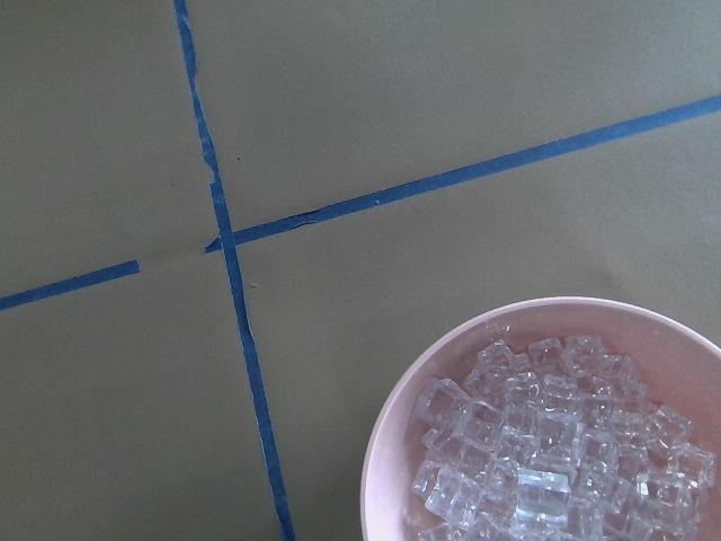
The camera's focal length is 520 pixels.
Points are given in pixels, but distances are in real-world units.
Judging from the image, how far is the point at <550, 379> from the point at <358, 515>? Roughly 0.160m
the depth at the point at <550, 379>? Roughly 0.306m
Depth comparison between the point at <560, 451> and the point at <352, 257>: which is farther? The point at <352, 257>
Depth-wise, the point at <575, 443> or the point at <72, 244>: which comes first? The point at <575, 443>
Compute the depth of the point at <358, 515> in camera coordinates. Roughly 0.354m
